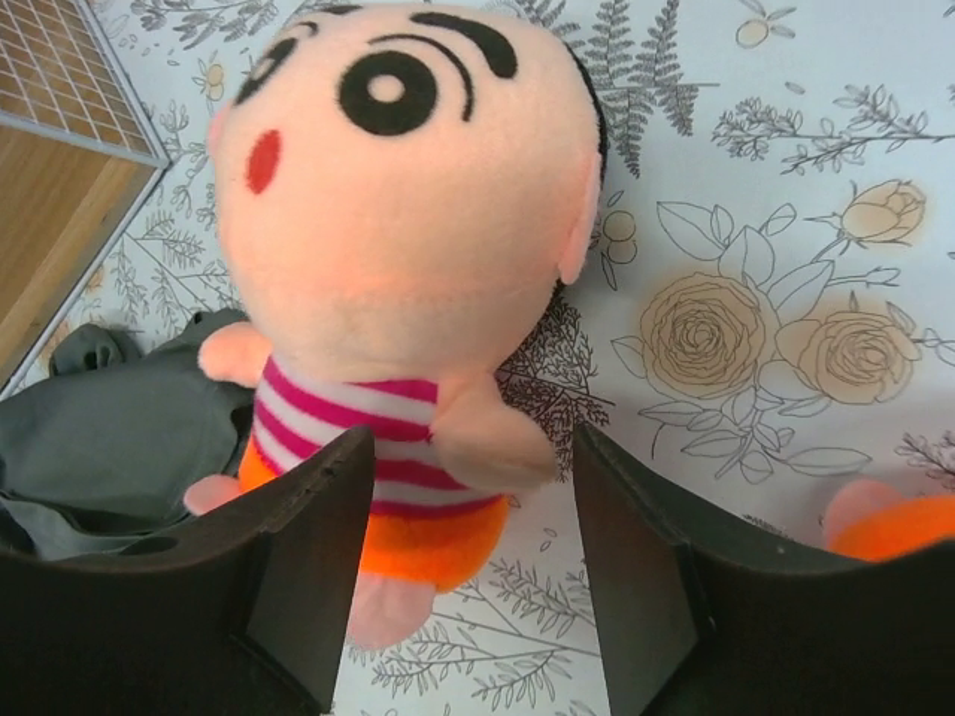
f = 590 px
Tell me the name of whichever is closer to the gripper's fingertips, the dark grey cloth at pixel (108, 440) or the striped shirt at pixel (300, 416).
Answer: The striped shirt
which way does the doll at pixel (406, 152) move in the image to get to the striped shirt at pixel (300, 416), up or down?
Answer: Down
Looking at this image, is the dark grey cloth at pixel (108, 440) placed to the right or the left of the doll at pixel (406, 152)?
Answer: Left
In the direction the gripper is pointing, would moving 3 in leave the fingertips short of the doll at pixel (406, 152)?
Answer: No
